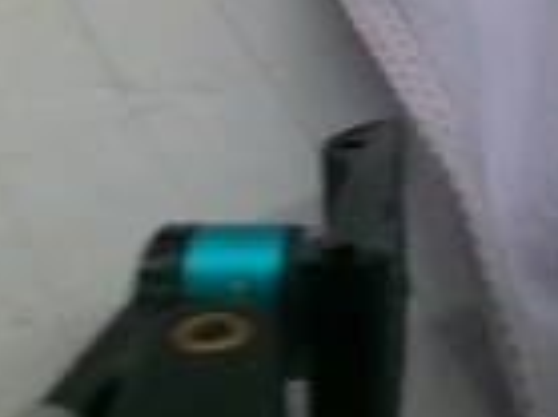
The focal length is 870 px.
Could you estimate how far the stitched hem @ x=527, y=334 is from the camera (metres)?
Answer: About 0.09 m.
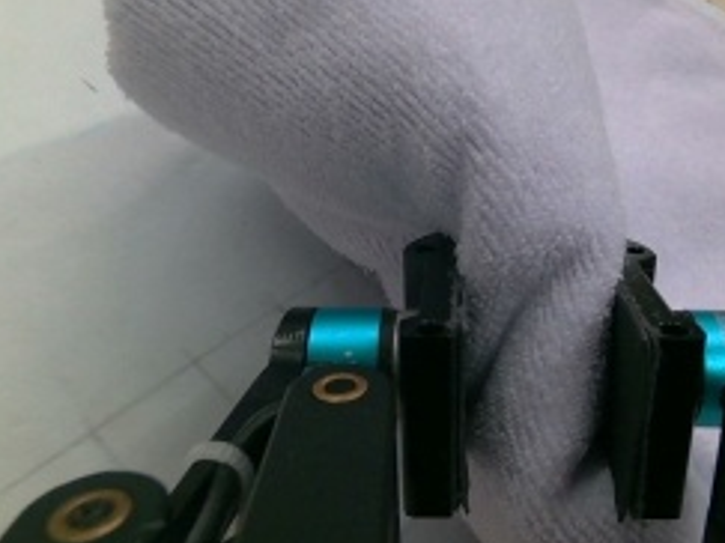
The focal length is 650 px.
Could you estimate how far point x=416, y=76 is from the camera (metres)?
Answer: About 0.08 m.
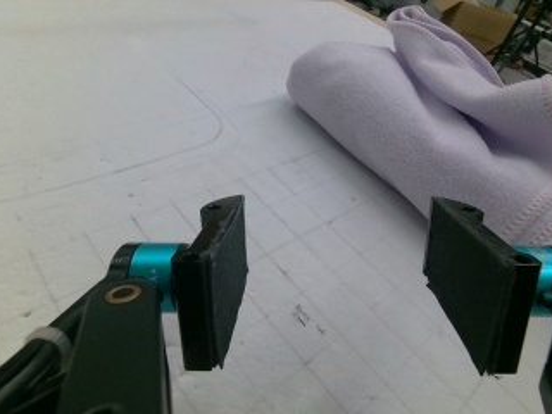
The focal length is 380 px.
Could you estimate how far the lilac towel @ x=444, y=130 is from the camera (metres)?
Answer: About 0.20 m.
